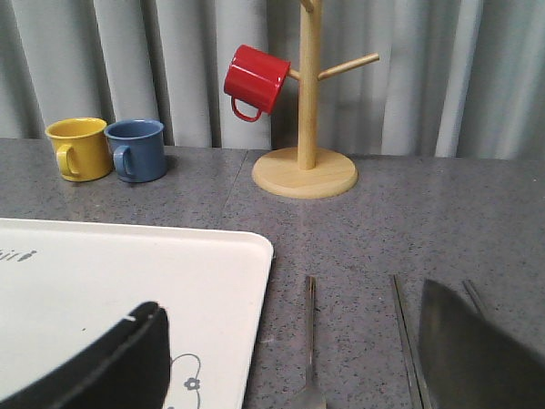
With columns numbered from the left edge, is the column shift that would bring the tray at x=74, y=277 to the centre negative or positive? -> Positive.
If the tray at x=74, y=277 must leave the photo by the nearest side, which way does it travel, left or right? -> Left.
